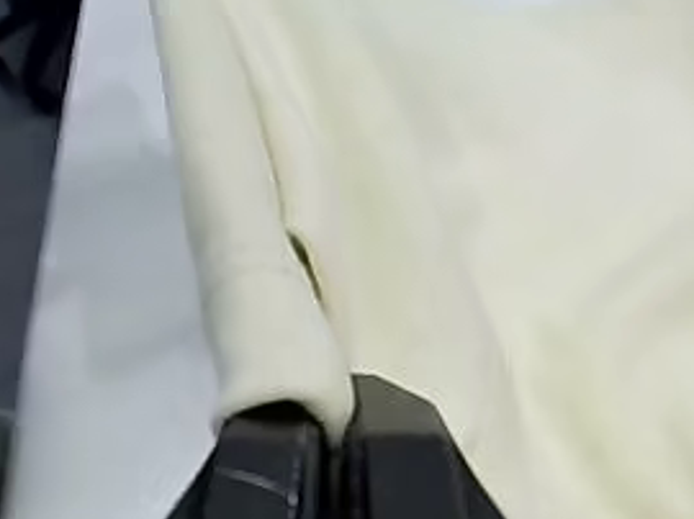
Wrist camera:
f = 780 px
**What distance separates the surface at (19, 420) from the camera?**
It's roughly 0.240 metres from the lens.

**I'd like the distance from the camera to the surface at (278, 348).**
I'd estimate 0.085 metres.

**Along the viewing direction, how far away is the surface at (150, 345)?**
I'd say 0.250 metres.

